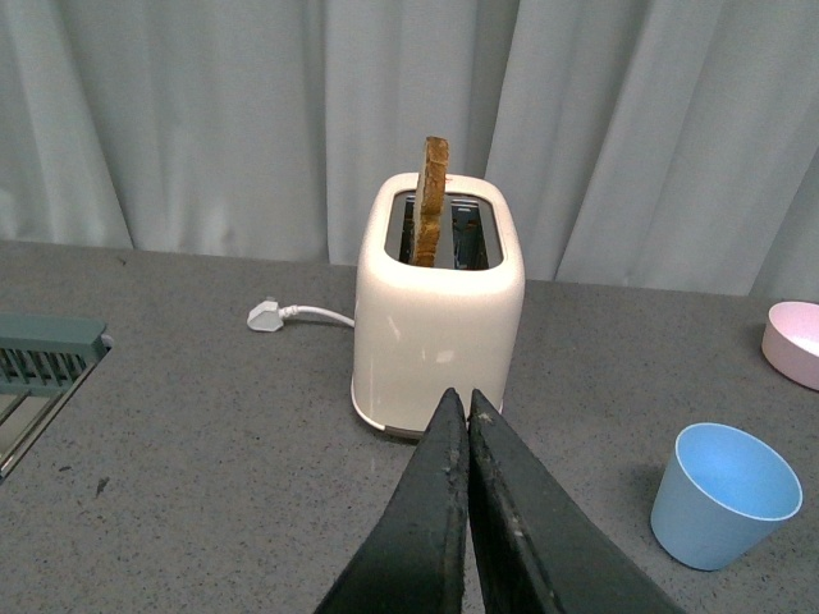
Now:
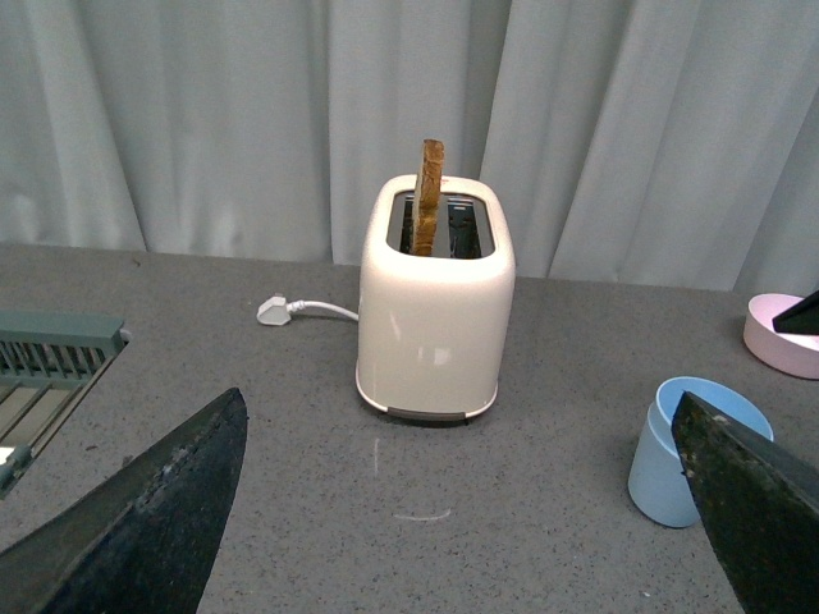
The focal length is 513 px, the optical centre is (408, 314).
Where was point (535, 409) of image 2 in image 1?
[542, 427]
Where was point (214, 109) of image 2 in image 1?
[203, 99]
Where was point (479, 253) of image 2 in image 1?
[485, 261]
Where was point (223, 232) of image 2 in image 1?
[213, 229]
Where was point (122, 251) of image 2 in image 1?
[107, 248]
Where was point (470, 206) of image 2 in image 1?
[475, 208]
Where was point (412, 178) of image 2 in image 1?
[414, 177]
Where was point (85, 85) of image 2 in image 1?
[63, 72]
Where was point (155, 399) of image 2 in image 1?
[136, 413]
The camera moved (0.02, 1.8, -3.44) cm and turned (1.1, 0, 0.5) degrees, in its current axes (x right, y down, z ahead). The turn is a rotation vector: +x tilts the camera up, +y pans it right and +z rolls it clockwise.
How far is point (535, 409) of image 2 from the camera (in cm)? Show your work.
In image 1: (542, 427)
Lens distortion: small
With the camera's turn undone = (542, 427) rotated by (-1.1, 0, -0.5) degrees = (544, 436)
Parallax in y = 436 - 409 = 27 px
Pixels from centre = 436 - 314 = 122 px
Depth = (focal length * move down - pixels from centre * move ahead) / parallax = (513 * 1.8 - 122 * (-3.44)) / 27 = (923.4 - (-419.68)) / 27 = 1343.08 / 27 = 49.7 cm
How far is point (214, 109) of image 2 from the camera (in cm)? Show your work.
In image 1: (203, 99)
Lens distortion: small
With the camera's turn undone = (203, 99) rotated by (-1.1, 0, -0.5) degrees = (203, 112)
Parallax in x = 203 - 214 = -11 px
Pixels from centre = 203 - 408 = -205 px
Depth = (focal length * move right - pixels from centre * move ahead) / parallax = (513 * 0.02 - (-205) * (-3.44)) / (-11) = (10.26 - 705.2) / (-11) = -694.94 / (-11) = 63.2 cm
